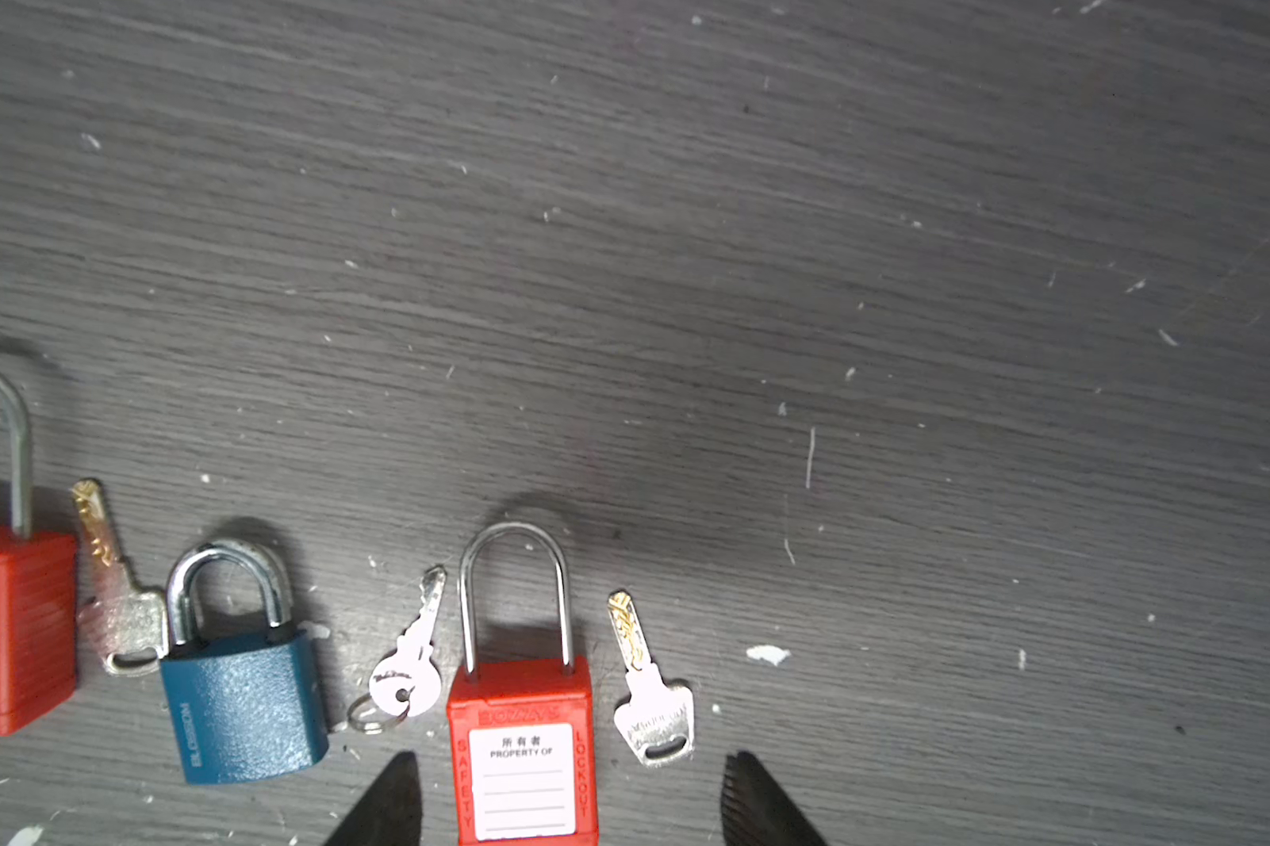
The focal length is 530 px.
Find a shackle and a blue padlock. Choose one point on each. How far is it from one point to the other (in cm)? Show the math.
Shackle: pixel (1, 387), depth ≈ 13.2 cm
Blue padlock: pixel (243, 684), depth ≈ 14.1 cm
Difference across the image ≈ 9.1 cm
Depth difference = 14.1 - 13.2 = 0.9 cm
Straight-line distance = √(difference across the image² + depth difference²) = √(9.1² + 0.9²) = 9.1 cm
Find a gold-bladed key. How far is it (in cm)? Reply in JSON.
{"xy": [122, 622], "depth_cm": 15.0}
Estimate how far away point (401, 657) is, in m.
0.156
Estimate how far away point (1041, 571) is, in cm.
16.4
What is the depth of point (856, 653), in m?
0.164
